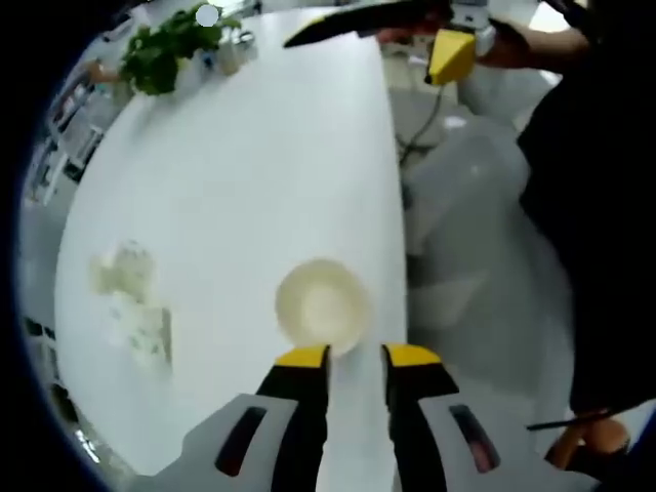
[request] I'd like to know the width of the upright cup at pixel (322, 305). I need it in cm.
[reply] About 6.8 centimeters across.
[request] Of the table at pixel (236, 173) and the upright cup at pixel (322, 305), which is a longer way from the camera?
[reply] It would be the table.
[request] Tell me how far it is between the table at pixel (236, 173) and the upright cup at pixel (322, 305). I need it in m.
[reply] 0.261 meters
